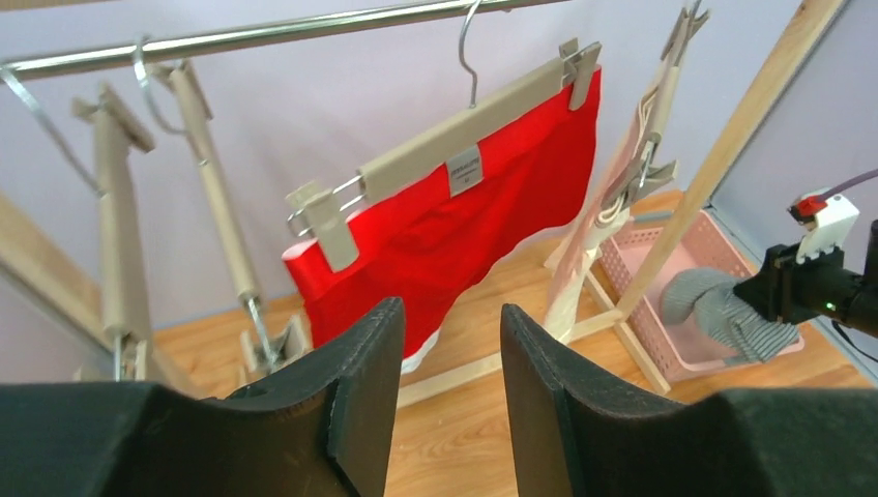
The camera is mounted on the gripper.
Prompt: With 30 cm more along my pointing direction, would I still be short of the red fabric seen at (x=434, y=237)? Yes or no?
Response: no

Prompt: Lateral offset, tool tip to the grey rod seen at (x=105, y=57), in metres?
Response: Roughly 0.153 m left.

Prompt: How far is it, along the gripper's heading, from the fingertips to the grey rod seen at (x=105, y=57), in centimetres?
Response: 10.8 cm more.

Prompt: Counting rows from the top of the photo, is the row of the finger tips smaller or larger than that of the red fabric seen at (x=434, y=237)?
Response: The row number is larger for the finger tips.

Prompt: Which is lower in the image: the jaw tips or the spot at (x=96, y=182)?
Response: The jaw tips are lower in the image.

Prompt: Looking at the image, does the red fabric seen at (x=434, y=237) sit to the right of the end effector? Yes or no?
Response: no

